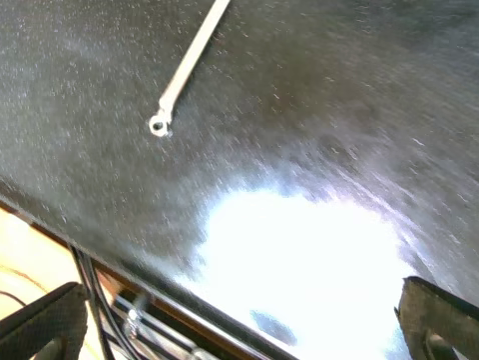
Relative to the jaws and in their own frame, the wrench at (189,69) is 5.1 cm left, 3.4 cm up and 24.5 cm forward.
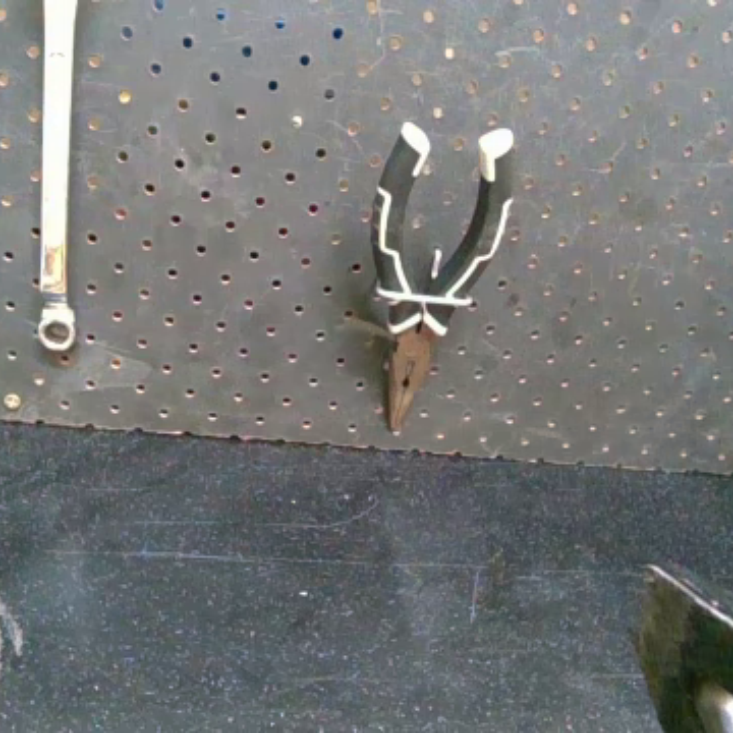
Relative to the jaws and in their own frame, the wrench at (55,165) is 12.2 cm left, 2.4 cm up and 24.1 cm forward.
